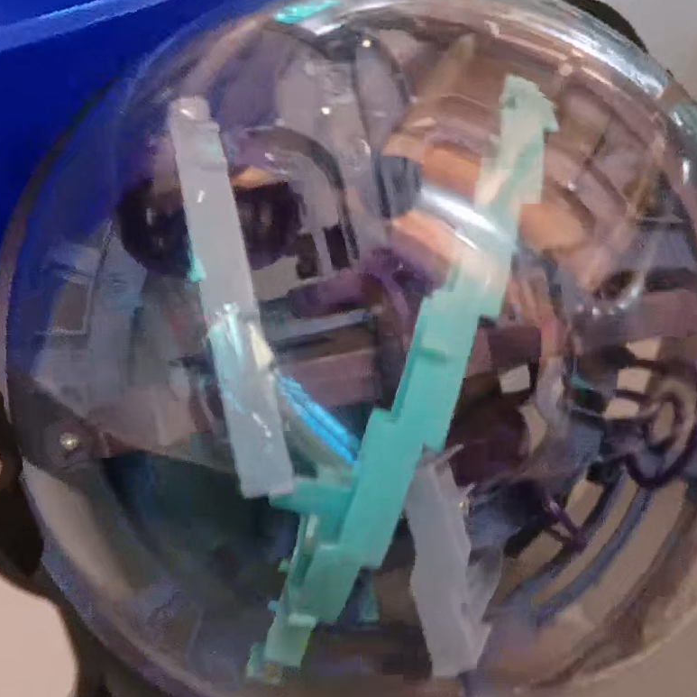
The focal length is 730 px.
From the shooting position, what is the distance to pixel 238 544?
117 mm

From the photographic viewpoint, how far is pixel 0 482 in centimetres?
9.8

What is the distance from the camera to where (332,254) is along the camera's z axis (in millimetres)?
118

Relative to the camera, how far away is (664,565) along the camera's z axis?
121 mm

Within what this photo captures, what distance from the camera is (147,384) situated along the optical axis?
0.392 ft

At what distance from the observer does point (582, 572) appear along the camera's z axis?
11.9 cm

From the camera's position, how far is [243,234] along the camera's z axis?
0.12 m

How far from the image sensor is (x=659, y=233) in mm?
124

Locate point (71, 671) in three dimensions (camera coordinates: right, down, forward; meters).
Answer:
(-0.026, 0.032, 0.071)

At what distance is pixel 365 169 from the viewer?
122 millimetres
